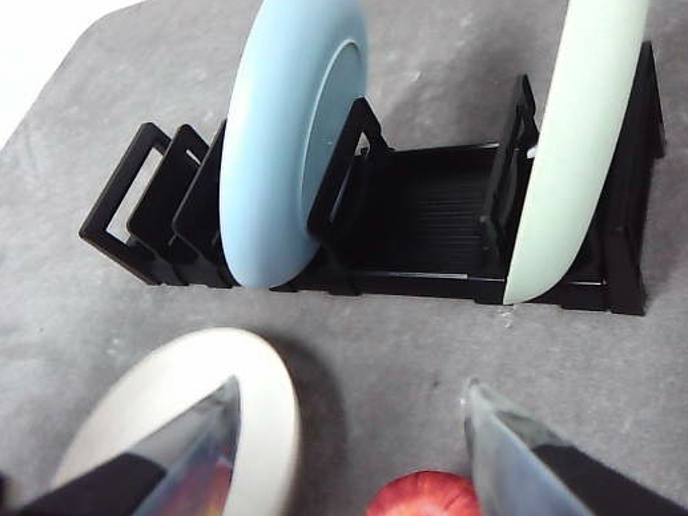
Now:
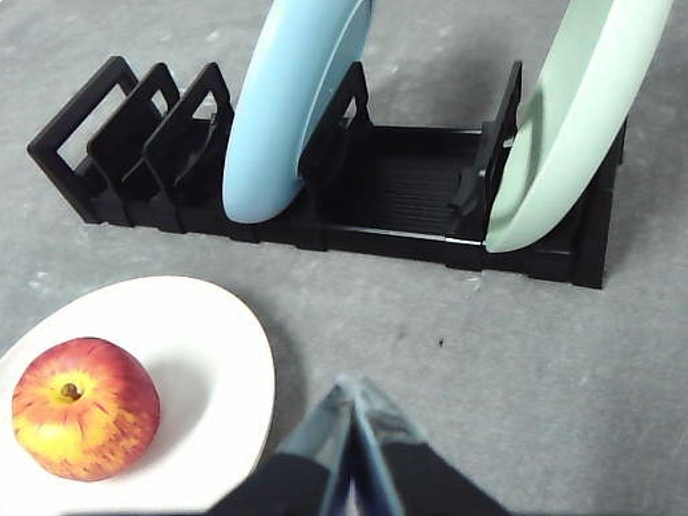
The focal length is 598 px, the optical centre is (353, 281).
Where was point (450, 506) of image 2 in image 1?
on the gripper
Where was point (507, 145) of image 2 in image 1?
[530, 156]
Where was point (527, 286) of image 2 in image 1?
[562, 318]
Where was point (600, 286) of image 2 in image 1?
[643, 312]
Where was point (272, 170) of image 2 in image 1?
[274, 248]
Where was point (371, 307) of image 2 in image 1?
[405, 354]
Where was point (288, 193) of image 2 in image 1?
[301, 255]
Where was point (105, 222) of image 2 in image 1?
[164, 283]
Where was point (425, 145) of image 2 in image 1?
[447, 164]
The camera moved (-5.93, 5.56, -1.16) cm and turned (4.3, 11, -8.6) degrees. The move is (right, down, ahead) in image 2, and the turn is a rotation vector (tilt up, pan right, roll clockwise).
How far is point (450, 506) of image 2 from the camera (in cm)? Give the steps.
In image 1: it moves with the camera, so can't triangulate
Depth ≈ 8.1 cm
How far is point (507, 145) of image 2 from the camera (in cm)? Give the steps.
In image 1: (530, 156)
Lens distortion: small
Corrected for the turn = (530, 156) rotated by (-4.3, -11, 8.6) degrees = (422, 224)
Shift in x = 422 − 507 = -85 px
Pixels from centre = 422 − 353 = 69 px
Depth = (focal length × move right − pixels from centre × move ahead) ÷ shift = (598 × (-5.93) − 69 × (-1.16)) ÷ (-85) = (-3546.14 − (-80.04)) ÷ (-85) = -3466.1 ÷ (-85) = 40.8 cm
